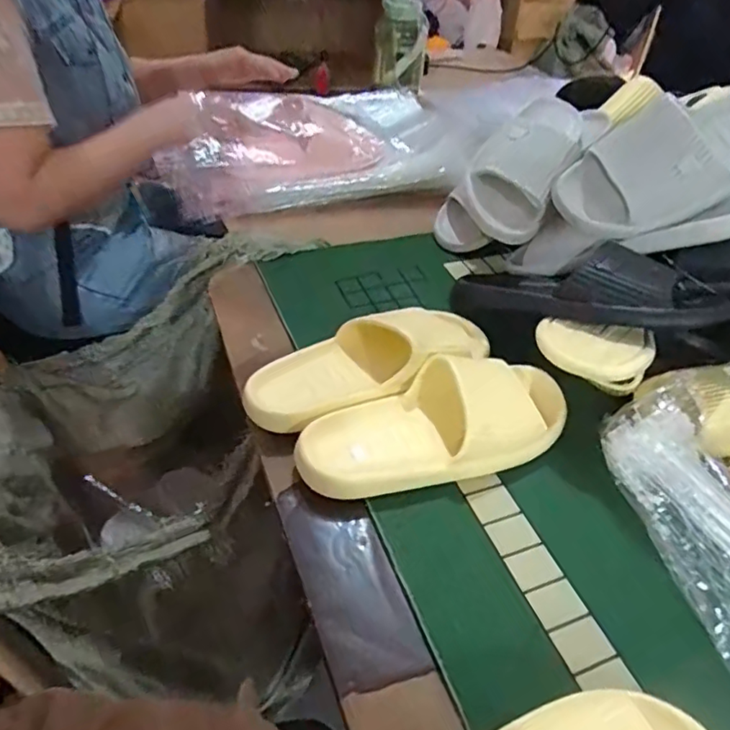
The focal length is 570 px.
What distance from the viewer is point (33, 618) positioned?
1.866ft

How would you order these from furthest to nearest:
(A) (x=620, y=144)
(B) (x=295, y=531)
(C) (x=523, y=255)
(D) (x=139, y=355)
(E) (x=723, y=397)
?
1. (D) (x=139, y=355)
2. (C) (x=523, y=255)
3. (A) (x=620, y=144)
4. (E) (x=723, y=397)
5. (B) (x=295, y=531)

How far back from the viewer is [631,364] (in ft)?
1.66

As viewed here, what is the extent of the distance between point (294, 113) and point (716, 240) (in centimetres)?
67.5

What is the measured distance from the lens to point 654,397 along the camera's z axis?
0.50m

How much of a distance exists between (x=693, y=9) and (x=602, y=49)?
798 millimetres

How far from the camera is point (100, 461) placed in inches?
39.53

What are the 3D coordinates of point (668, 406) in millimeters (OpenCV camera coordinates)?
(268, 37, 505)

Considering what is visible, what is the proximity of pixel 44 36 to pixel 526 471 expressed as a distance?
77.2 centimetres

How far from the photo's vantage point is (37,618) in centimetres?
57.2

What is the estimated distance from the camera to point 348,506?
48.0 centimetres

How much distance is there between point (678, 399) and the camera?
20.04 inches

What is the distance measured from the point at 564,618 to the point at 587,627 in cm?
1.7

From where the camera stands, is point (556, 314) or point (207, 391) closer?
point (556, 314)

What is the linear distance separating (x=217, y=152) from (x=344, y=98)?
427 mm

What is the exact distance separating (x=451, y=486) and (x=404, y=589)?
103mm

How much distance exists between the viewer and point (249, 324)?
0.74m

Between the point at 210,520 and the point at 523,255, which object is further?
the point at 523,255

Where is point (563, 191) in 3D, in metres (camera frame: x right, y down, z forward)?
(0.228, -0.199, 0.656)

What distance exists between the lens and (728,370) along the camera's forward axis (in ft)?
1.91

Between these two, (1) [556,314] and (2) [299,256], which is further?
(2) [299,256]

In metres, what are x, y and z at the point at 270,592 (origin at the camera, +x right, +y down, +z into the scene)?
(-0.120, 0.289, 0.725)

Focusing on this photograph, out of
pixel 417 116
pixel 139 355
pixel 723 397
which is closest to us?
pixel 723 397
